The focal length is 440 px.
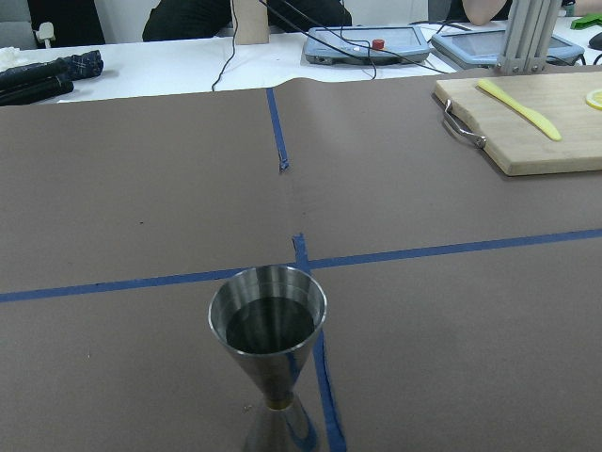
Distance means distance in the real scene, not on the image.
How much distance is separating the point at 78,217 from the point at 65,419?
0.708 ft

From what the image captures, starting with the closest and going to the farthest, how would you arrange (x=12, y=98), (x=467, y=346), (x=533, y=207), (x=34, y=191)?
1. (x=467, y=346)
2. (x=533, y=207)
3. (x=34, y=191)
4. (x=12, y=98)

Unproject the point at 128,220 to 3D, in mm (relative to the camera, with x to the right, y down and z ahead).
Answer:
(-166, -7, 419)

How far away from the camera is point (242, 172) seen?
0.481 metres

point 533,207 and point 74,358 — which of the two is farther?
point 533,207

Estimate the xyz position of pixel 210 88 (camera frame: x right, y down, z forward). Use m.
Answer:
(-0.200, -0.308, 0.959)

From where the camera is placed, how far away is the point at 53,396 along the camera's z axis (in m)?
0.276

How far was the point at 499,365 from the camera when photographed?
11.22 inches

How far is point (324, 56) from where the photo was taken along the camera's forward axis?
3.416 feet

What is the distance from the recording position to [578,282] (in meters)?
0.340

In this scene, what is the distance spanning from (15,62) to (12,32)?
116.0 centimetres

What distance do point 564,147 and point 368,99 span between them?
0.866 feet

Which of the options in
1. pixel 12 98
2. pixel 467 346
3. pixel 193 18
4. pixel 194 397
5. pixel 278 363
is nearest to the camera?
pixel 278 363

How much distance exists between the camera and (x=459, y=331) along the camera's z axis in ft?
1.008

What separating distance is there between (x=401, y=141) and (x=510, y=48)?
28.8 cm

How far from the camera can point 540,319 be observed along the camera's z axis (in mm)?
313

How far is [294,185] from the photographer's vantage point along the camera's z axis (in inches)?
18.10

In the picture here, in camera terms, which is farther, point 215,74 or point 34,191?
point 215,74

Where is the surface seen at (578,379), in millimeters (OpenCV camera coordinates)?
(175, 95, 276)

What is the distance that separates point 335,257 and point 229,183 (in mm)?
160

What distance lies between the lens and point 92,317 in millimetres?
326

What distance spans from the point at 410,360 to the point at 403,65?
0.893m

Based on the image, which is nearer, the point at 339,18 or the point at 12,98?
the point at 12,98
